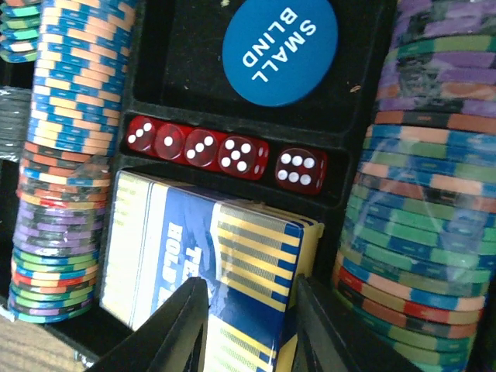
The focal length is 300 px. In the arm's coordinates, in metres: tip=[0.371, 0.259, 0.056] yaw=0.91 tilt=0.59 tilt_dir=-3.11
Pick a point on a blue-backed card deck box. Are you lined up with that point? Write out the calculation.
Blue-backed card deck box: pixel (176, 232)
Spot straight below the gripper: (254, 292)
Gap right in the image ≈ -0.034 m
Gap up in the image ≈ 0.016 m
Image right, in the arm's axes = (cos(yaw), sin(yaw)) = (cos(0.91), sin(0.91)) = (0.614, 0.790)
Image up, in the arm's axes = (-sin(yaw), cos(yaw)) = (-0.790, 0.614)
Move = gap right · image right + gap up · image up = -0.034 · (0.614, 0.790) + 0.016 · (-0.790, 0.614) = (-0.034, -0.017) m
Goal = tip + move = (0.371, 0.259) + (-0.034, -0.017) = (0.337, 0.242) m
Distance to move = √((-0.034)² + (-0.017)²) = 0.038 m
Lined up (within 0.02 m)? 0.038 ≥ 0.02, so no
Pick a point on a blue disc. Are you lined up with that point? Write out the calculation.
Blue disc: pixel (280, 46)
Spot straight below the gripper: (254, 292)
Gap right in the image ≈ 0.000 m
Gap up in the image ≈ 0.090 m
Image right, in the arm's axes = (cos(yaw), sin(yaw)) = (cos(0.91), sin(0.91)) = (0.614, 0.790)
Image up, in the arm's axes = (-sin(yaw), cos(yaw)) = (-0.790, 0.614)
Move = gap right · image right + gap up · image up = 0.000 · (0.614, 0.790) + 0.090 · (-0.790, 0.614) = (-0.071, 0.055) m
Goal = tip + move = (0.371, 0.259) + (-0.071, 0.055) = (0.300, 0.314) m
Distance to move = √((-0.071)² + 0.055²) = 0.090 m
Lined up (within 0.02 m)? 0.090 ≥ 0.02, so no
